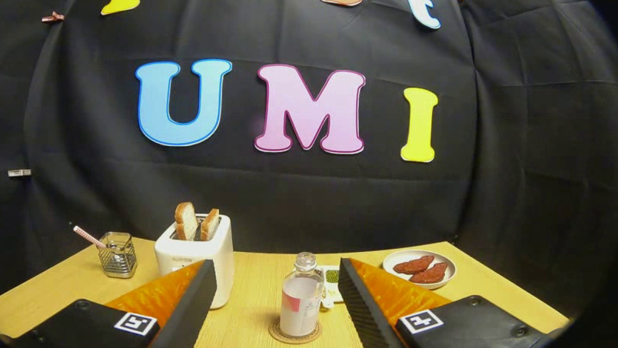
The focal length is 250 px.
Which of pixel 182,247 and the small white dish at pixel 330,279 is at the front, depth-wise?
Pixel 182,247
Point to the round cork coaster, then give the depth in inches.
295,335, 12.6 in
